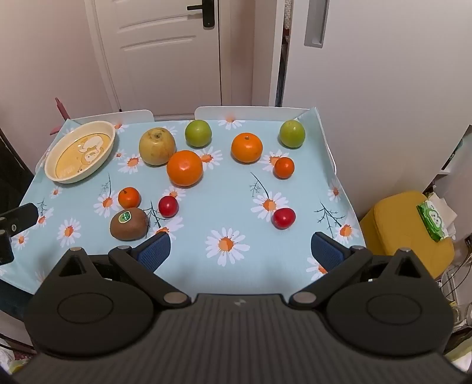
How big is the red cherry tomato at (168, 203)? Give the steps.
True span ≈ 3.3 cm
Edge pixels: (168, 195), (168, 217)
Span in the image = 217 - 195 = 22 px
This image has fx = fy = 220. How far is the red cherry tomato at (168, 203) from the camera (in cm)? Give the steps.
Depth = focal length · true span / span in the image = 220 · 3.3 / 22 = 33.0 cm
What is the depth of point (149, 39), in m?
1.027
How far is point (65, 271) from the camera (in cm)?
6.1
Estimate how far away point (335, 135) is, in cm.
62.0
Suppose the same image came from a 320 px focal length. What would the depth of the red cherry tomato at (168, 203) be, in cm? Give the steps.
Depth = focal length · true span / span in the image = 320 · 3.3 / 22 = 48.0 cm
